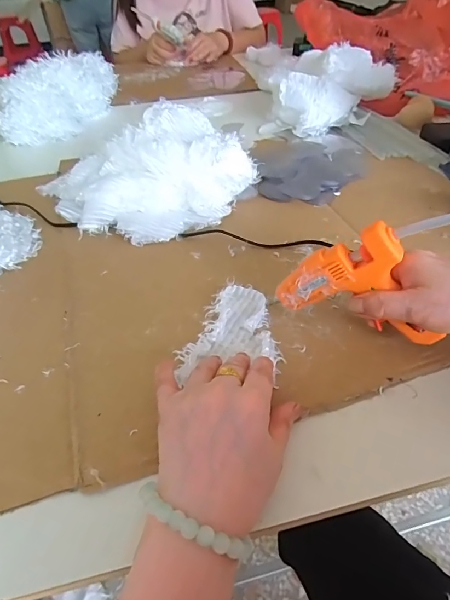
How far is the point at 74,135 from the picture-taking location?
2.490 feet

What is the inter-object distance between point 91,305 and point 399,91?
0.76 meters

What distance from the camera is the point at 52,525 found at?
26.5cm

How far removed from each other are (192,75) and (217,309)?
916 mm

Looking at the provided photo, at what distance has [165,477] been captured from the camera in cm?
24.1

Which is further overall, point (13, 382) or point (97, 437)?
point (13, 382)

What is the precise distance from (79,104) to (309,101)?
0.46 meters

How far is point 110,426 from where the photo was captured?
1.020 ft

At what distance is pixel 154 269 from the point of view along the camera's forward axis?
449 millimetres

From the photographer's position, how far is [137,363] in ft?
1.15

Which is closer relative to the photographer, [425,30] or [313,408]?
[313,408]

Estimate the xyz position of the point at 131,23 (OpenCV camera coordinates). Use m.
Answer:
(-0.297, -0.879, 1.255)

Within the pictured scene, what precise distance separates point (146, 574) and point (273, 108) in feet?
2.51

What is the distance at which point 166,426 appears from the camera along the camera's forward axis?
0.26 m

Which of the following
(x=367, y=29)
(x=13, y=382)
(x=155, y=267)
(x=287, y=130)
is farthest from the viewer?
(x=367, y=29)

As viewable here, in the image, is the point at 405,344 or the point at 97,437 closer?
the point at 97,437

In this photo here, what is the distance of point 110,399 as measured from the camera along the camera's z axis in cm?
32.6

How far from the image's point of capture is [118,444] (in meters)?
0.30

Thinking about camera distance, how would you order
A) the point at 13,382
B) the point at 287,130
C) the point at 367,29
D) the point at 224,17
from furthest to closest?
1. the point at 224,17
2. the point at 367,29
3. the point at 287,130
4. the point at 13,382

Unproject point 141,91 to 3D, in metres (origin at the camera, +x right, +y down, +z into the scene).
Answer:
(-0.211, -0.527, 0.996)

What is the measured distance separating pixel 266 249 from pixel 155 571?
1.104 feet

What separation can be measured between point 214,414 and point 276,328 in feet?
0.47

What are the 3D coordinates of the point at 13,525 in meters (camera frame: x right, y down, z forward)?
(-0.142, 0.152, 0.265)
